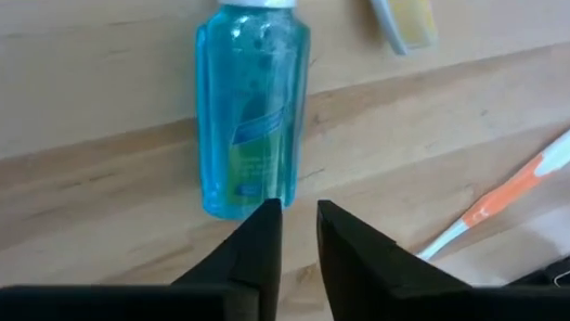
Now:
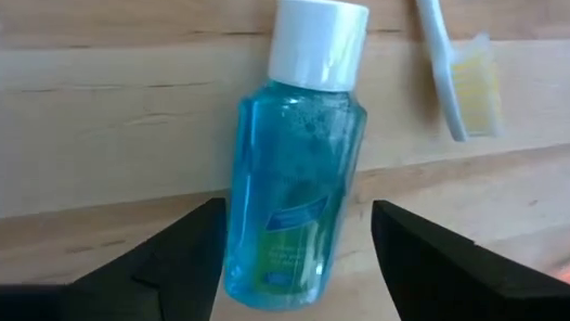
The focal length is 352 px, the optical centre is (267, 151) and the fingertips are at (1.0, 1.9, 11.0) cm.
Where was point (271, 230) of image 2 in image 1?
[236, 144]
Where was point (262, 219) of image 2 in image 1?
[228, 136]
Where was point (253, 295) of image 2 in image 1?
[229, 209]
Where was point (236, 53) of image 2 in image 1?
out of view
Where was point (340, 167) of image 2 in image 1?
[290, 79]
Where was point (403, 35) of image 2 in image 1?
out of view
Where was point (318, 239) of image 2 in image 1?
[279, 148]
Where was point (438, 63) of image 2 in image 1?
out of view
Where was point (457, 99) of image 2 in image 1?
[392, 13]
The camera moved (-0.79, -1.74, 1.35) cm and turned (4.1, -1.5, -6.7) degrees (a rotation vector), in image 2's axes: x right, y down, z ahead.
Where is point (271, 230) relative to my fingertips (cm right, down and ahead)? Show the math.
Same point in image 1: (236, 144)
Lens distortion: small
Without the rotation = (236, 144) rotated by (-4.1, 1.5, 6.7) degrees = (245, 166)
Shift in y = 166 − 230 = -64 px
Pixels from centre = 166 − 151 = 15 px
Depth = (focal length × move down − pixels from centre × move ahead) / shift = (352 × (-1.74) − 15 × 1.35) / (-64) = (-612.48 − 20.25) / (-64) = -632.73 / (-64) = 9.9 cm
Right of the camera = (x − centre x) × depth / focal length = (271 − 267) × 9.9 / 352 = 0.1 cm
Down from the camera = (y − centre y) × depth / focal length = (230 − 151) × 9.9 / 352 = 2.2 cm
From the fingertips = (right, down, depth) − fingertips = (0.1, 2.2, 9.9) − (1.0, 1.9, 11.0) = (-0.9, 0.3, -1.1) cm
If I closed now, would that point be between the fingertips? yes
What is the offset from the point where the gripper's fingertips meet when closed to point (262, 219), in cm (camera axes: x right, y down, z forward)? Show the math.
Same point in image 1: (228, 136)
Lens distortion: small
Without the rotation = (228, 136) rotated by (-4.1, 1.5, 6.7) degrees = (238, 157)
Shift in y = 157 − 219 = -62 px
Pixels from centre = 157 − 151 = 6 px
Depth = (focal length × move down − pixels from centre × move ahead) / shift = (352 × (-1.74) − 6 × 1.35) / (-62) = (-612.48 − 8.1) / (-62) = -620.58 / (-62) = 10.0 cm
Right of the camera = (x − centre x) × depth / focal length = (262 − 267) × 10.0 / 352 = -0.1 cm
Down from the camera = (y − centre y) × depth / focal length = (219 − 151) × 10.0 / 352 = 1.9 cm
From the fingertips = (right, down, depth) − fingertips = (-0.1, 1.9, 10.0) − (1.0, 1.9, 11.0) = (-1.1, 0.0, -1.0) cm
If I closed now, would that point be between the fingertips? yes
